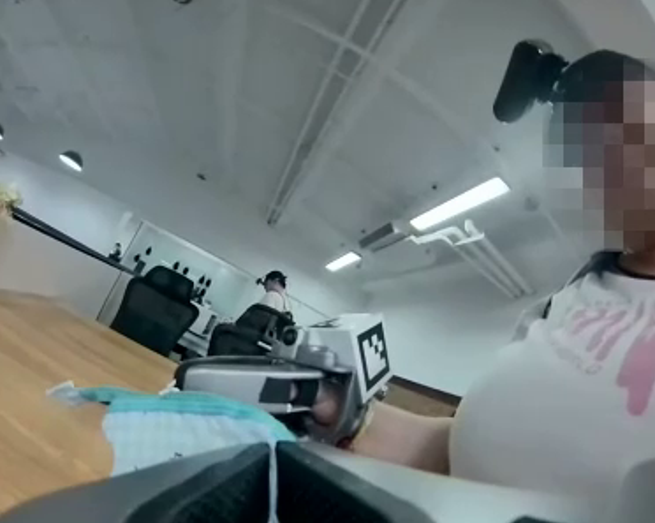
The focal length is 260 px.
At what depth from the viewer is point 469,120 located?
2236 mm

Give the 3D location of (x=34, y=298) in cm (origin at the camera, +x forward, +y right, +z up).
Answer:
(57.9, -101.7, -7.9)

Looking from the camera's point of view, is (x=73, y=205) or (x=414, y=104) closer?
(x=414, y=104)

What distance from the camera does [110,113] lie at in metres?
3.602

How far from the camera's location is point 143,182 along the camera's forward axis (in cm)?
441.3

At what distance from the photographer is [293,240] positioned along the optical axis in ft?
17.837

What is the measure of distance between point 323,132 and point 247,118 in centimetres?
117.1

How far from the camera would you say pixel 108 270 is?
1.163 metres

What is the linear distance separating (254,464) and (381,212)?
4080 millimetres

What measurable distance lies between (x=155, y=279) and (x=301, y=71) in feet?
8.381

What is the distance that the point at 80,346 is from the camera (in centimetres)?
50.7

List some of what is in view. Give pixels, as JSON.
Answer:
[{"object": "pouch", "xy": [168, 427]}]

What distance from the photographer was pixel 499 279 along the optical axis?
294.9cm

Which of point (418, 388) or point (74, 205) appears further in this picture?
point (74, 205)

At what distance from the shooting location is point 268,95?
3006 mm

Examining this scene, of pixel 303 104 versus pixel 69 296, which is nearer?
pixel 69 296

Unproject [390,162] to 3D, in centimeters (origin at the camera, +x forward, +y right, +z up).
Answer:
(320.1, 75.6, 117.4)

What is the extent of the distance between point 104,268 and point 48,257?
0.494 metres
